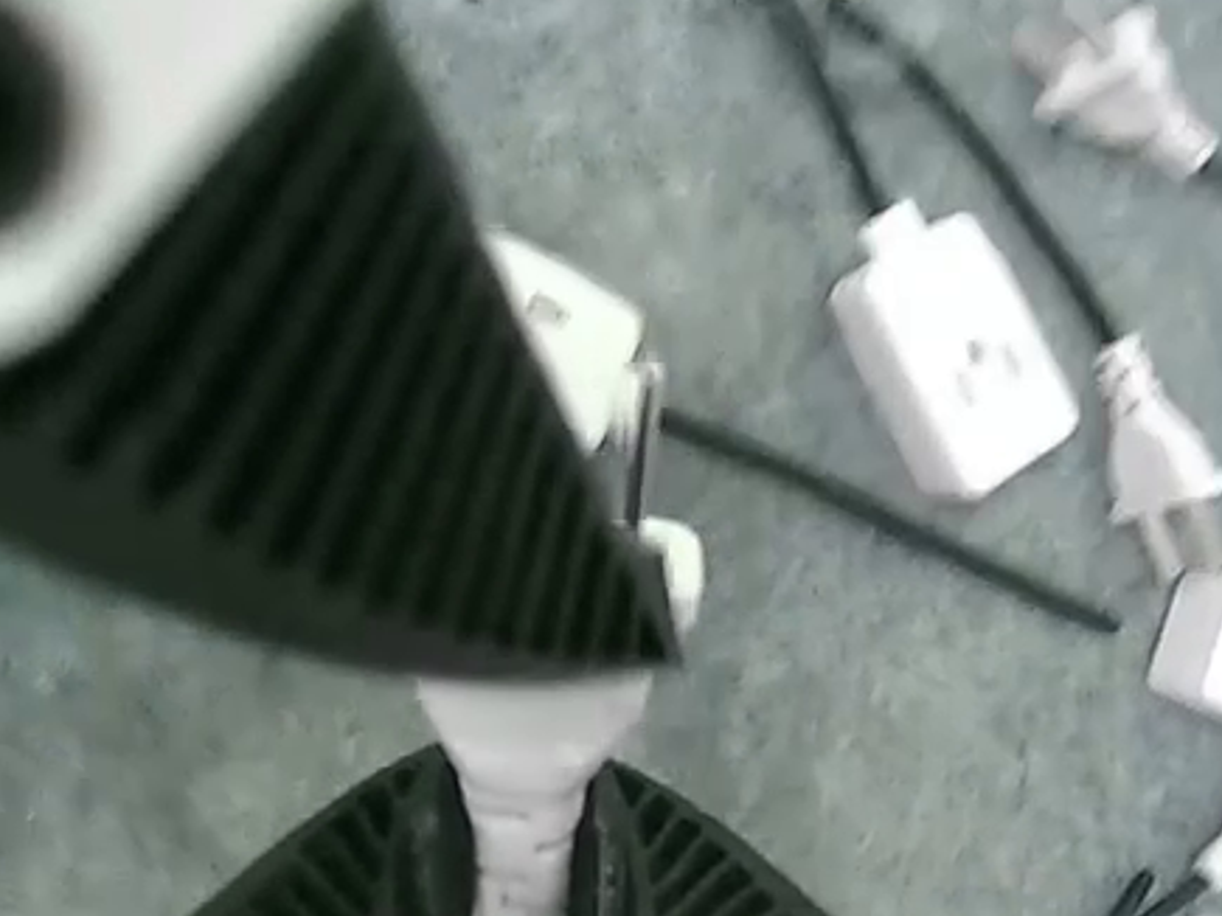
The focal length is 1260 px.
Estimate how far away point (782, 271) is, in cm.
25.6
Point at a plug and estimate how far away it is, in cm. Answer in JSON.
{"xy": [953, 363], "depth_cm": 25.0}
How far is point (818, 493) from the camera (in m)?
0.260
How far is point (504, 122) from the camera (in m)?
0.235
